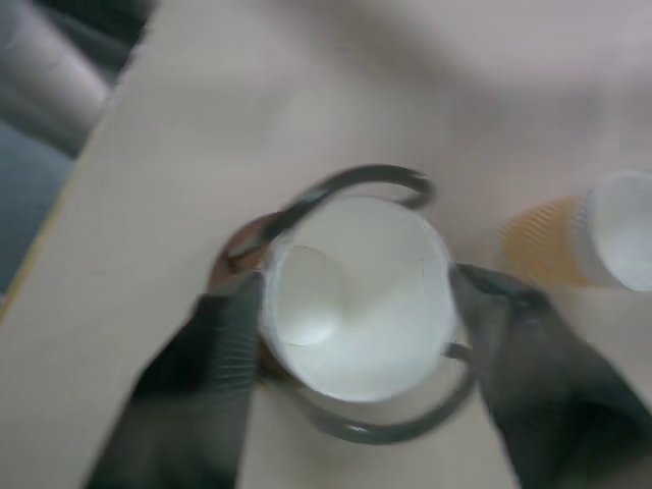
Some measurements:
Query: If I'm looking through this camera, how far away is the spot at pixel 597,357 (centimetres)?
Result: I'd say 6.4 centimeters.
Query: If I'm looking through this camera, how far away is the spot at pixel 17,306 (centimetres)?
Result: I'd say 20.7 centimeters.
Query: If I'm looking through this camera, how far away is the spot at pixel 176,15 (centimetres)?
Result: I'd say 25.2 centimeters.
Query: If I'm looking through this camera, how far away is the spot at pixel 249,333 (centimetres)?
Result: I'd say 8.4 centimeters.
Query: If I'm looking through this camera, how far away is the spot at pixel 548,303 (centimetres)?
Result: I'd say 7.3 centimeters.
